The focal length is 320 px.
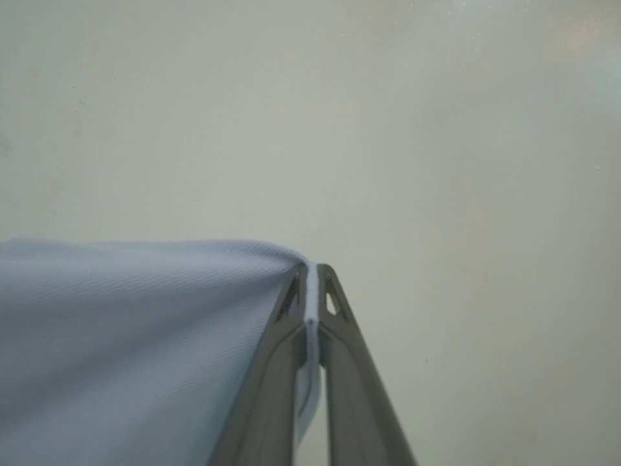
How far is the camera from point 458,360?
0.35m

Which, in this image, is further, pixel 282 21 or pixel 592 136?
pixel 592 136

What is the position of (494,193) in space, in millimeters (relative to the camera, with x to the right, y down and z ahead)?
(198, -42, 339)

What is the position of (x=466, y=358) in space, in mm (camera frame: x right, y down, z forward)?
(172, 138, 348)

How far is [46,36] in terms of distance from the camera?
0.867ft

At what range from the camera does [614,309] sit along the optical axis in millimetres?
369

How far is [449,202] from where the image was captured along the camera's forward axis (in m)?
0.33

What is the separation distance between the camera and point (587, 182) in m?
0.36

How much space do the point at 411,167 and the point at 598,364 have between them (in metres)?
0.34

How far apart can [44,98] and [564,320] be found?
576 mm

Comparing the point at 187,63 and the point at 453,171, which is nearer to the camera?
the point at 187,63

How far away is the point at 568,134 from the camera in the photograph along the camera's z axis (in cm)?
35.9

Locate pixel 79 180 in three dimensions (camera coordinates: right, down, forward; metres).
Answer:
(-0.204, -0.047, 0.280)

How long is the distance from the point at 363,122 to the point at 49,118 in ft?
0.93

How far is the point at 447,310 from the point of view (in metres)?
0.34

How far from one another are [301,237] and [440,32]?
0.26m

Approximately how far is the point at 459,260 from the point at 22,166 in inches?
16.73

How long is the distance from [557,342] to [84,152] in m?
0.54

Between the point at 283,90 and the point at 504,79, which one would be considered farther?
the point at 504,79

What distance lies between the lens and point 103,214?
28.3cm

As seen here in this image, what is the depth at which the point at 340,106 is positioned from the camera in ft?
1.01
